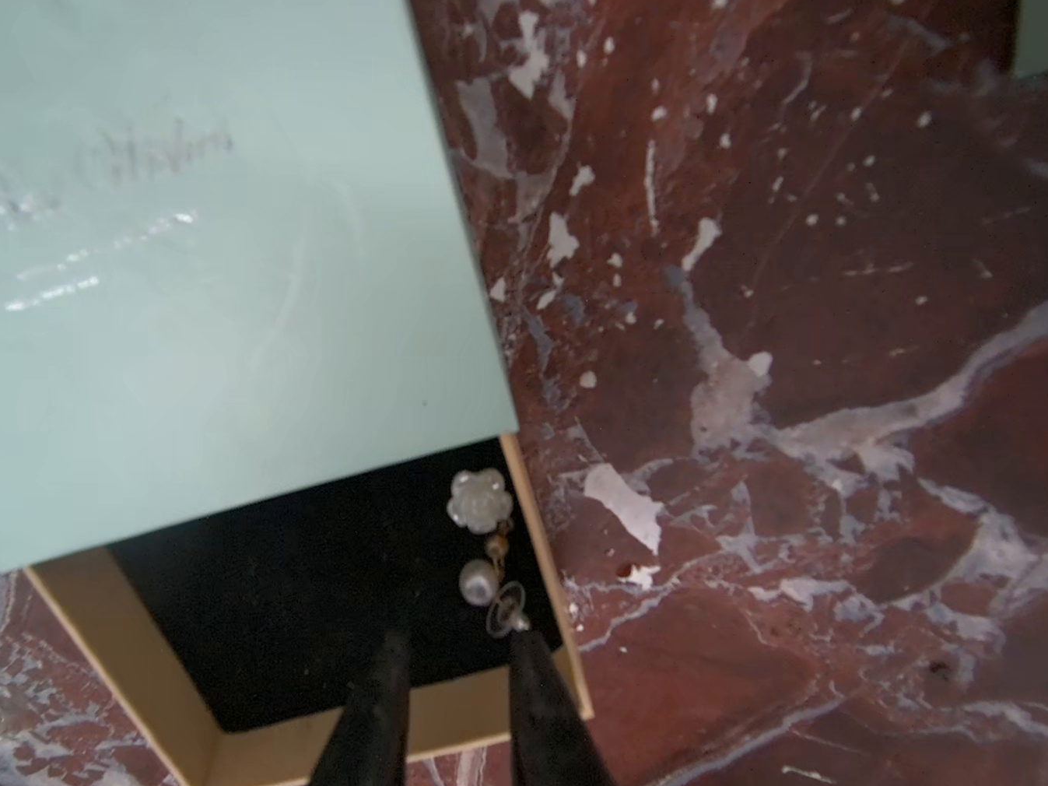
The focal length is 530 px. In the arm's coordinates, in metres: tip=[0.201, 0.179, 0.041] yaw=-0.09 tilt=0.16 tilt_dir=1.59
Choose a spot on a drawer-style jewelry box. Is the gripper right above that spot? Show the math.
Drawer-style jewelry box: pixel (113, 205)
Going straight down, the gripper lands at: (459, 599)
Error right in the image ≈ -0.046 m
Error up in the image ≈ 0.073 m
Image right, in the arm's axes = (cos(yaw), sin(yaw)) = (cos(-0.09), sin(-0.09)) = (0.996, -0.090)
Image up, in the arm's axes = (-sin(yaw), cos(yaw)) = (0.090, 0.996)
Move = error right * image right + error up * image up = -0.046 * (0.996, -0.090) + 0.073 * (0.090, 0.996) = (-0.039, 0.077) m
New position = tip + move = (0.201, 0.179) + (-0.039, 0.077) = (0.162, 0.256) m
Distance to move = sqrt((-0.039)^2 + 0.077^2) = 0.086 m
Lined up (within 0.02 m)? 0.086 >= 0.02, so no
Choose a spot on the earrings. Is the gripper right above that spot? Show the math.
Earrings: pixel (481, 522)
Going straight down, the gripper lands at: (459, 599)
Error right in the image ≈ 0.004 m
Error up in the image ≈ 0.019 m
Image right, in the arm's axes = (cos(yaw), sin(yaw)) = (cos(-0.09), sin(-0.09)) = (0.996, -0.090)
Image up, in the arm's axes = (-sin(yaw), cos(yaw)) = (0.090, 0.996)
Move = error right * image right + error up * image up = 0.004 * (0.996, -0.090) + 0.019 * (0.090, 0.996) = (0.006, 0.019) m
New position = tip + move = (0.201, 0.179) + (0.006, 0.019) = (0.207, 0.198) m
Distance to move = sqrt(0.006^2 + 0.019^2) = 0.01992 m
Lined up (within 0.02 m)? 0.01992 < 0.02, so yes
